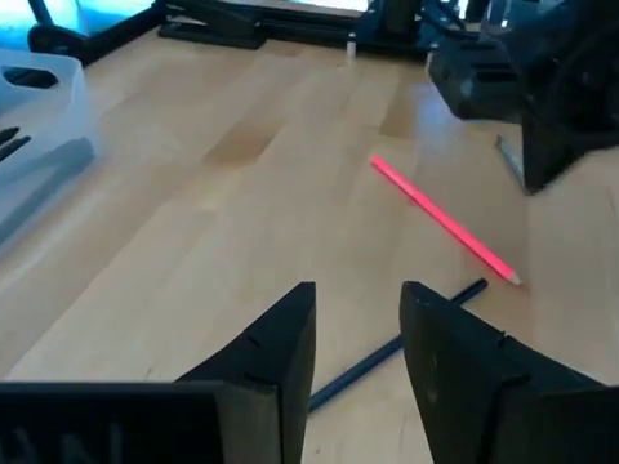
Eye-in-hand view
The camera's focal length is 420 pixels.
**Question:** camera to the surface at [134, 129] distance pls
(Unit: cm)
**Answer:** Approximately 42.2 cm.

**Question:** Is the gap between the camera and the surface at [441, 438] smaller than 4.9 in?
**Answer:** Yes

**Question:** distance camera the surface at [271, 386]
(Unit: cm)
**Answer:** Roughly 6.1 cm.

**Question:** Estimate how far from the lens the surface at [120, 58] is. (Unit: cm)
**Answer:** 55.1 cm or so.

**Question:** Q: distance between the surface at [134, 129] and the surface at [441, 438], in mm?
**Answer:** Roughly 423 mm.

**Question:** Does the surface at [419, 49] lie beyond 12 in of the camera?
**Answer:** Yes

